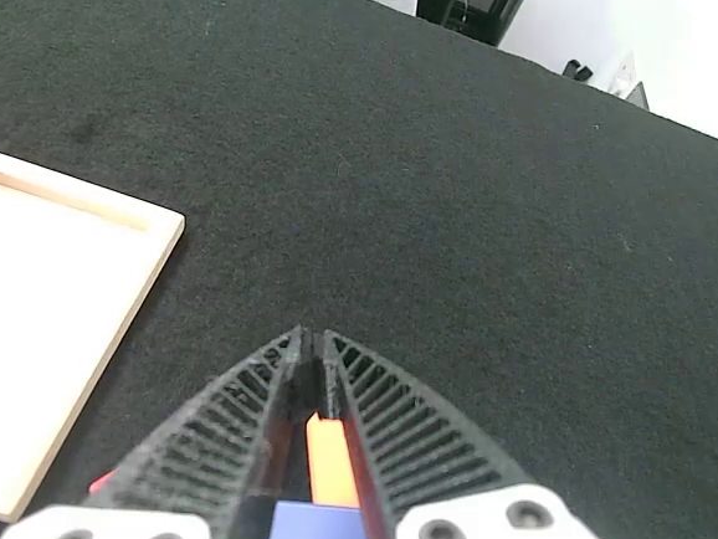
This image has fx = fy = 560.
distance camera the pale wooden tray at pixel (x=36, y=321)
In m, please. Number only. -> 0.186
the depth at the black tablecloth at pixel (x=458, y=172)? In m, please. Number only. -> 0.292
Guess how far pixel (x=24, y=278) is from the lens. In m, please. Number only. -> 0.194
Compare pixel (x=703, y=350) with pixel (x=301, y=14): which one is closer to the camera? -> pixel (x=703, y=350)
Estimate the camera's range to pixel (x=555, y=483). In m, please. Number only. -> 0.211
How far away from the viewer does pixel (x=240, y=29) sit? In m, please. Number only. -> 0.306
